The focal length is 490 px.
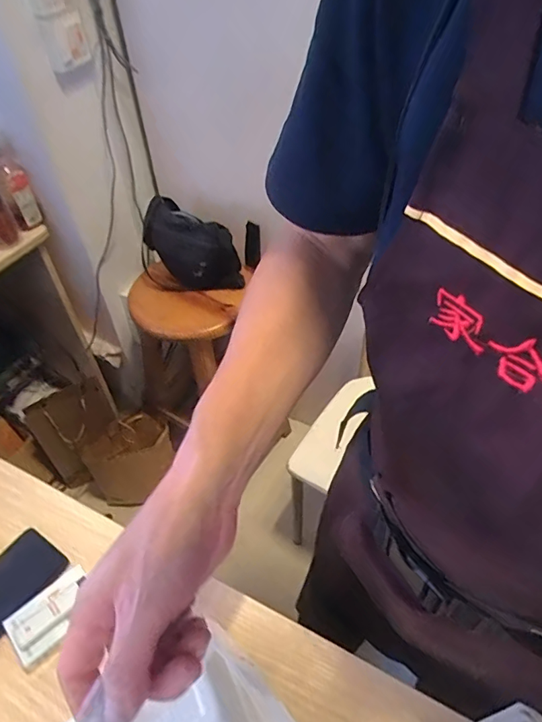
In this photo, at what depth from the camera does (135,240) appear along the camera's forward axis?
46.47 inches

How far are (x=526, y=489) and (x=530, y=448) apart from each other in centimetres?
2.4

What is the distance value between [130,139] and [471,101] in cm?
99.1

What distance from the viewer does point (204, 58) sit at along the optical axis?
1168mm

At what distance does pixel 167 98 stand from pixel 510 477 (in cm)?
112.6

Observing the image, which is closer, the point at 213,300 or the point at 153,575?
the point at 153,575

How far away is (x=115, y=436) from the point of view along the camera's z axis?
1315 mm

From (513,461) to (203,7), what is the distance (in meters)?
1.208

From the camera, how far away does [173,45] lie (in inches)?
41.93

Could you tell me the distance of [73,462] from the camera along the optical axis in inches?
50.62

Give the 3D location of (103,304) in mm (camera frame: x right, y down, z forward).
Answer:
(-417, -140, 1209)

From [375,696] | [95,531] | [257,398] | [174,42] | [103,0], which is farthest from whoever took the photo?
[174,42]

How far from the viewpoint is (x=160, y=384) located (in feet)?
4.416

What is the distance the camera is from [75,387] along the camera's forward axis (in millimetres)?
1243

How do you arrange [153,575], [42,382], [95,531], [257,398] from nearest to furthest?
[153,575] < [257,398] < [95,531] < [42,382]

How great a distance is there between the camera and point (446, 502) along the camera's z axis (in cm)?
32.0

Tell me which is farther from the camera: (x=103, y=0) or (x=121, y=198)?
(x=121, y=198)

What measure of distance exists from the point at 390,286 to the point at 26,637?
19.08 inches

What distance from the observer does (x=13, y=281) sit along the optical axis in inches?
44.03

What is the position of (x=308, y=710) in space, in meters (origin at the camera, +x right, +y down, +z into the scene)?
(0.037, 0.337, 0.469)

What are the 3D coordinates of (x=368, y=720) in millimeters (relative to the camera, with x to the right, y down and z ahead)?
(92, 339, 459)

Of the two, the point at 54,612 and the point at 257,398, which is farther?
the point at 54,612

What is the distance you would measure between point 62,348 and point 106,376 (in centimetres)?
24.5
